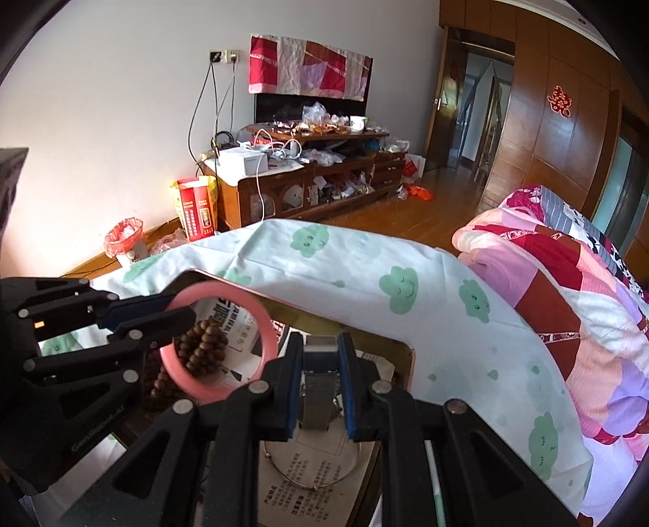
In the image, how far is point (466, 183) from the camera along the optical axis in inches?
111.85

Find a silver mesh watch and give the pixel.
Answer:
[317,389]

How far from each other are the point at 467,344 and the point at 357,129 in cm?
140.6

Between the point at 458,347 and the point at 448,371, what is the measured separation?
30 mm

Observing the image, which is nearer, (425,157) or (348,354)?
(348,354)

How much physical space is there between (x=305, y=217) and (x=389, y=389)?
1360mm

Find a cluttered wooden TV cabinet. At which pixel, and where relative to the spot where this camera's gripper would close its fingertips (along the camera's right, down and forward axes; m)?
[308, 177], offset (-0.043, -0.560, 1.120)

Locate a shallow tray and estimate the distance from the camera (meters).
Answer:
(410, 357), 0.155 meters

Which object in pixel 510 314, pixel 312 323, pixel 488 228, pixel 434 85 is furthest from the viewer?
pixel 434 85

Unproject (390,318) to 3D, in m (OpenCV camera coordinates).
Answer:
(0.070, 0.041, 0.229)

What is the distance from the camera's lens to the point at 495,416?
148mm

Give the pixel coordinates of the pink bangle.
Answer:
(267,324)

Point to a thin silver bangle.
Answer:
(312, 482)

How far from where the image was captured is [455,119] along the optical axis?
2.650 meters

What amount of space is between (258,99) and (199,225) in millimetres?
749

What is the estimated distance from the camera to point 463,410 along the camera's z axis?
2.30 inches

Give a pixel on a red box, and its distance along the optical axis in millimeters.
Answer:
(197,210), 1117 millimeters

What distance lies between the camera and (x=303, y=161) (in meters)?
1.135

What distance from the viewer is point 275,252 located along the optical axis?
275 millimetres

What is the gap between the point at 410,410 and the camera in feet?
0.202

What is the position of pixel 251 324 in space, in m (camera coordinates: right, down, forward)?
(-0.056, 0.041, 0.206)

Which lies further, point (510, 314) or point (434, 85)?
point (434, 85)

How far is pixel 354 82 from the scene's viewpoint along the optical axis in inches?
51.02
